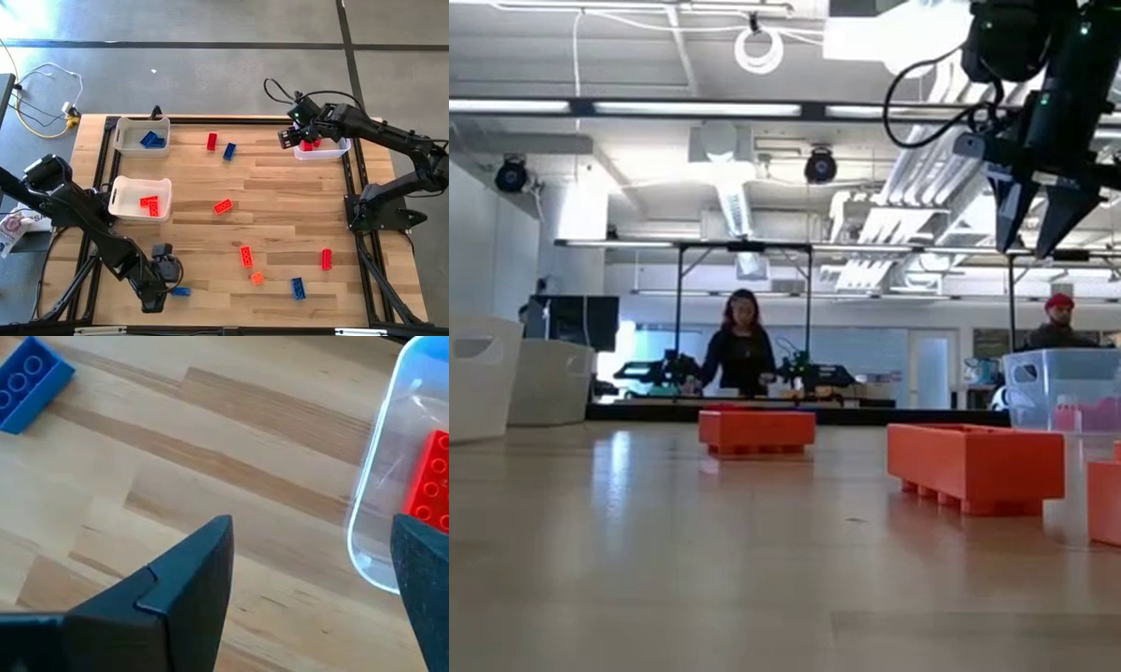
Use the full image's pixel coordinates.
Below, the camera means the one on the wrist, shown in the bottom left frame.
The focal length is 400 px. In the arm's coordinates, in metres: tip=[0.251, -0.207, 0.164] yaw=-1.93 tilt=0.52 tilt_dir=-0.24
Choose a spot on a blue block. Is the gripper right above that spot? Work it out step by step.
Blue block: at (21, 383)
Where the gripper would land: (312, 527)
Error right in the image ≈ -0.205 m
Error up in the image ≈ 0.102 m
Image right, in the arm's axes = (cos(yaw), sin(yaw)) = (cos(-1.93), sin(-1.93)) = (-0.352, -0.936)
Image up, in the arm's axes = (-sin(yaw), cos(yaw)) = (0.936, -0.352)
Move = error right × image right + error up × image up = -0.205 × (-0.352, -0.936) + 0.102 × (0.936, -0.352) = (0.168, 0.156) m
New position = tip + move = (0.251, -0.207) + (0.168, 0.156) = (0.419, -0.051) m
Length of the move = √(0.168² + 0.156²) = 0.229 m
Lined up (within 0.02 m)? 0.229 ≥ 0.02, so no
